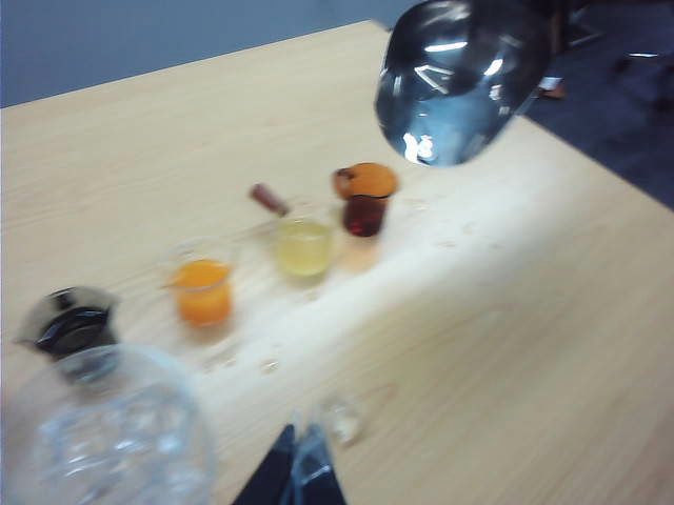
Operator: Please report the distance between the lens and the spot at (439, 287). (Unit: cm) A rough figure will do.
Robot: 49 centimetres
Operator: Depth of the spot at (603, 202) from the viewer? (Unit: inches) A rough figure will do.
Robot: 24 inches
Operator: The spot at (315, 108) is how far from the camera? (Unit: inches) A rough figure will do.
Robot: 27 inches
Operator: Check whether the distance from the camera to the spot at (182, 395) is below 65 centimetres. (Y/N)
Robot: Y
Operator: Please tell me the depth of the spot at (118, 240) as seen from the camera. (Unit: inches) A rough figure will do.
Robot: 19 inches
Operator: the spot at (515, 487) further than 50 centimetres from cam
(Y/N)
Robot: N
